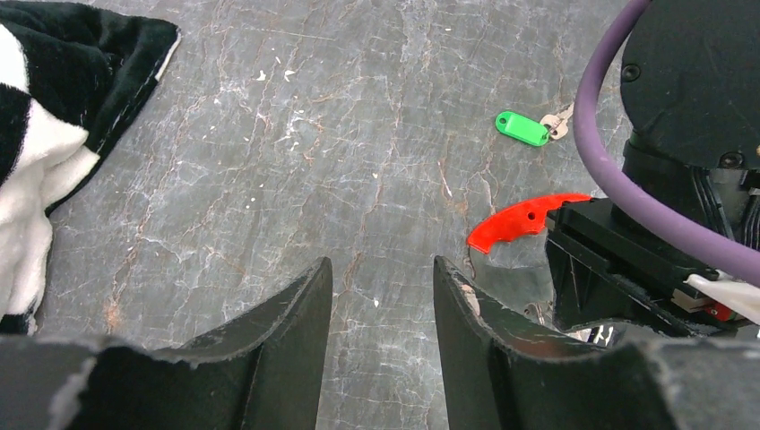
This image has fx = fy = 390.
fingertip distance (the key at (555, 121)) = 277 mm
